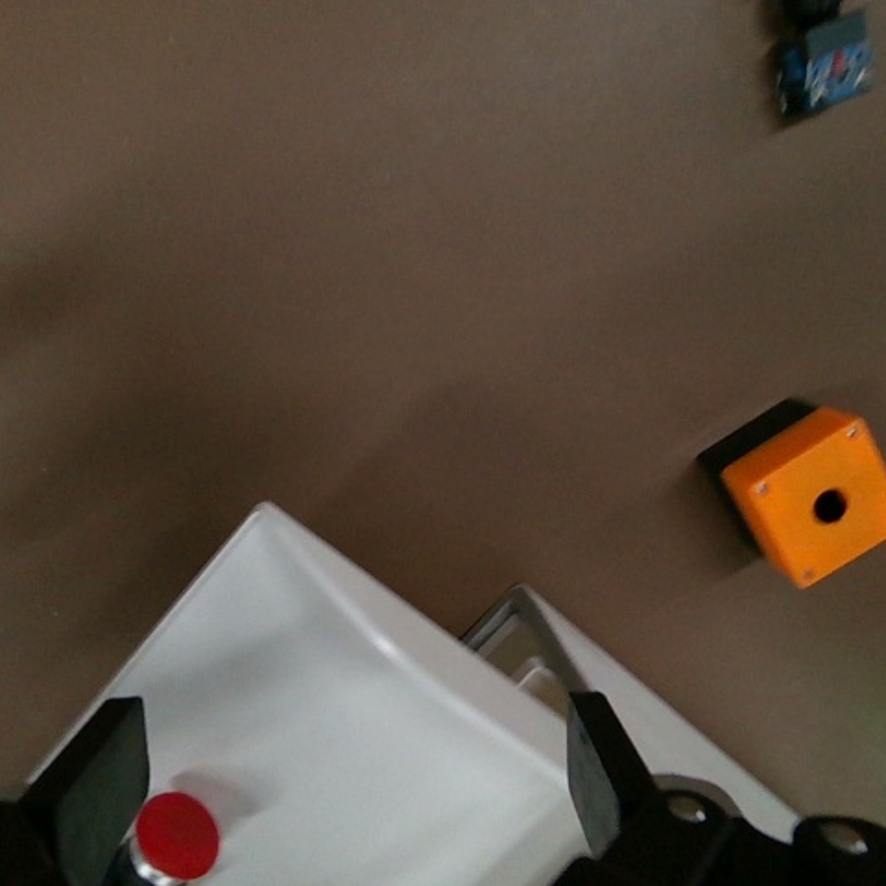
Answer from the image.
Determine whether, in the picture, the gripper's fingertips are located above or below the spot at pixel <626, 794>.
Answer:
above
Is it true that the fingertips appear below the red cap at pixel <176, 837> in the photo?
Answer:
no
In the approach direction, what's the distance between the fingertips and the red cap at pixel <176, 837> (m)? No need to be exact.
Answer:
approx. 0.13 m
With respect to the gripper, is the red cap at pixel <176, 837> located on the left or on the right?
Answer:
left
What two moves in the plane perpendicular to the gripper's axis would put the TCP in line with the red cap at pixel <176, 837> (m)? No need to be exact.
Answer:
left 0.09 m; down 0.13 m
